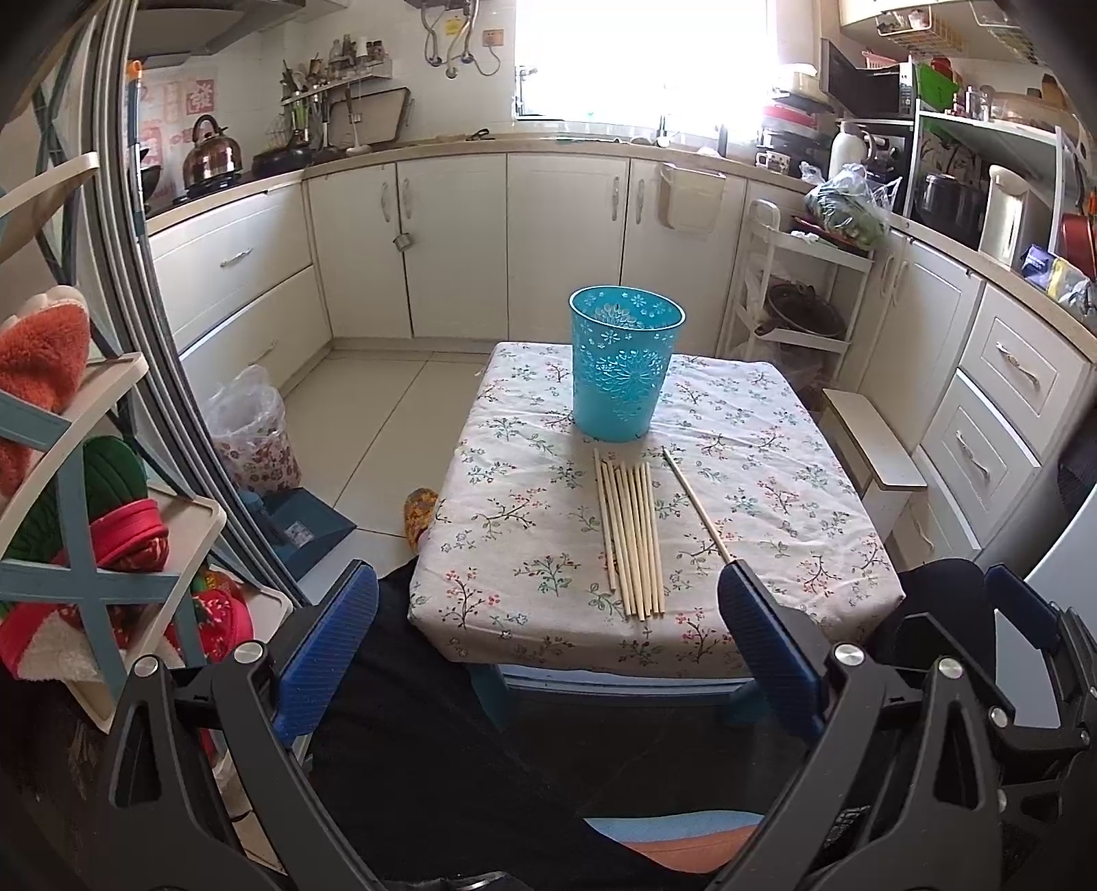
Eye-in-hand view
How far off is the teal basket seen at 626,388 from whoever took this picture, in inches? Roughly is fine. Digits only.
18
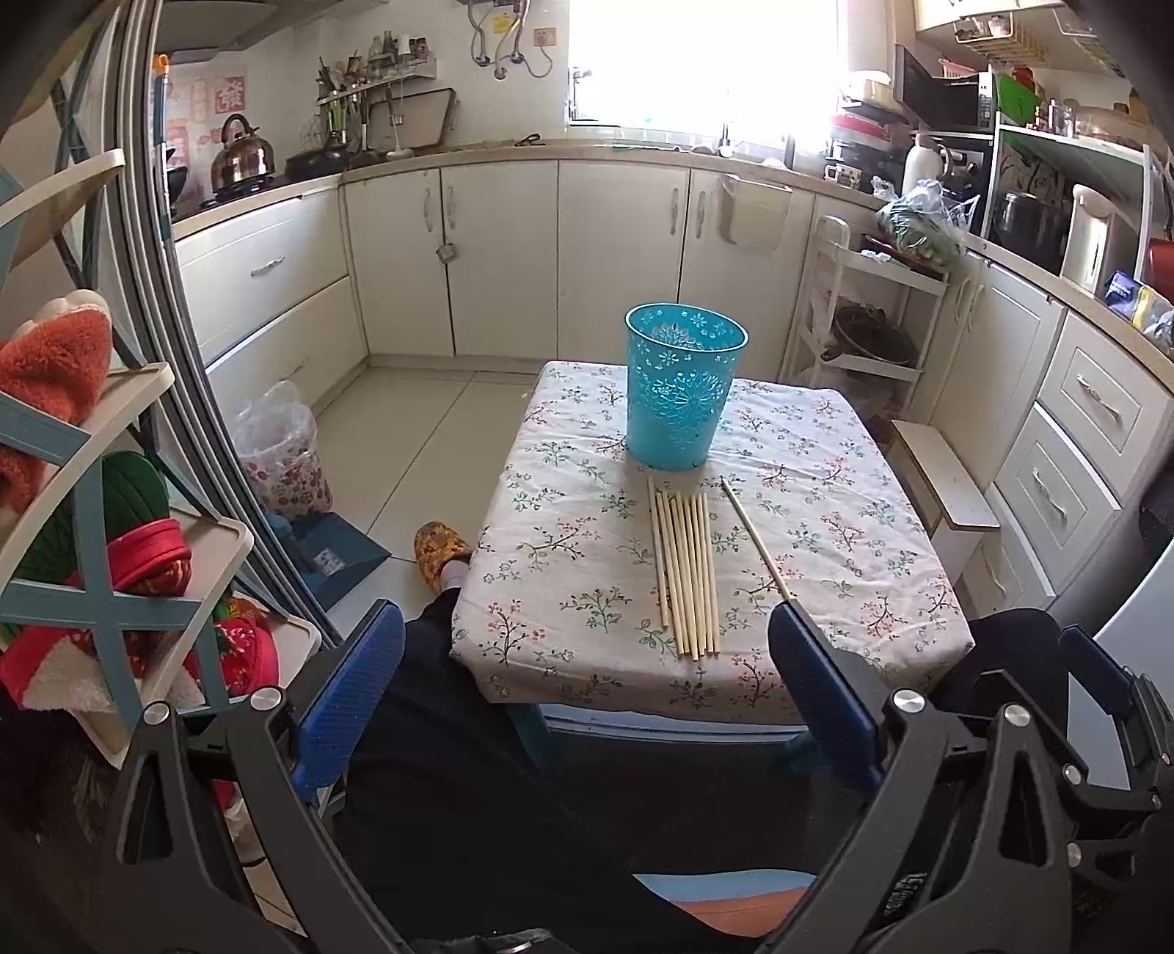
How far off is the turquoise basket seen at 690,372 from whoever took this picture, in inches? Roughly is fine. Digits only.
17
